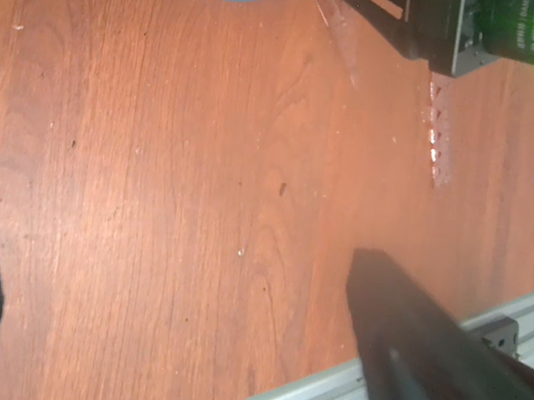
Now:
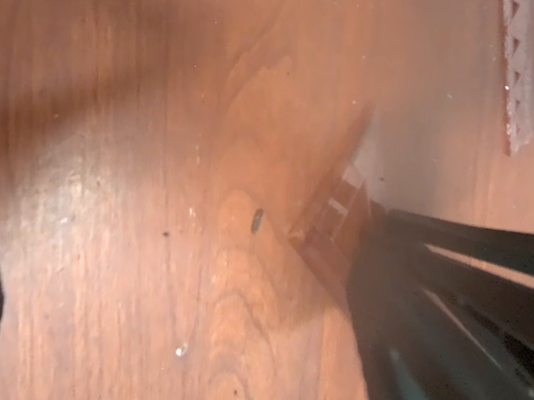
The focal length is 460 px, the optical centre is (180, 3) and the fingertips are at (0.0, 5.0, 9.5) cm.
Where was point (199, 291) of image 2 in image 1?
[252, 220]
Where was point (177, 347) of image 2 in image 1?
[239, 250]
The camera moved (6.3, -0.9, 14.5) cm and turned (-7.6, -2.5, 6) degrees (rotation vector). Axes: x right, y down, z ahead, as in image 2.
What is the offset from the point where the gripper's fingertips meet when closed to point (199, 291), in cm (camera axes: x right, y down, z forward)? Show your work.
In image 1: (252, 220)
Lens distortion: small
Without the rotation = (252, 220) rotated by (7.6, 2.5, -6) degrees = (287, 142)
Parallax in y = 142 − 291 = -149 px
Pixels from centre = 142 − 3 = 139 px
Depth = (focal length × move down − pixels from centre × move ahead) / parallax = (460 × (-0.9) − 139 × 14.5) / (-149) = (-414 − 2015.5) / (-149) = -2429.5 / (-149) = 16.3 cm
Right of the camera ≈ 0.7 cm
Down from the camera ≈ 9.6 cm
From the fingertips = (right, down, depth) − fingertips = (0.7, 9.6, 16.3) − (0.0, 5.0, 9.5) = (0.7, 4.6, 6.8) cm
Between the fingers? no
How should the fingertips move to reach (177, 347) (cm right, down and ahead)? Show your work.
In image 1: (239, 250)
Lens distortion: small
Without the rotation = (239, 250) rotated by (7.6, 2.5, -6) degrees = (277, 170)
Parallax in y = 170 − 347 = -177 px
Pixels from centre = 170 − 3 = 167 px
Depth = (focal length × move down − pixels from centre × move ahead) / parallax = (460 × (-0.9) − 167 × 14.5) / (-177) = (-414 − 2421.5) / (-177) = -2835.5 / (-177) = 16.0 cm
Right of the camera ≈ -0.1 cm
Down from the camera ≈ 11.2 cm
From the fingertips = (right, down, depth) − fingertips = (-0.1, 11.2, 16.0) − (0.0, 5.0, 9.5) = (-0.1, 6.2, 6.5) cm
Between the fingers? no
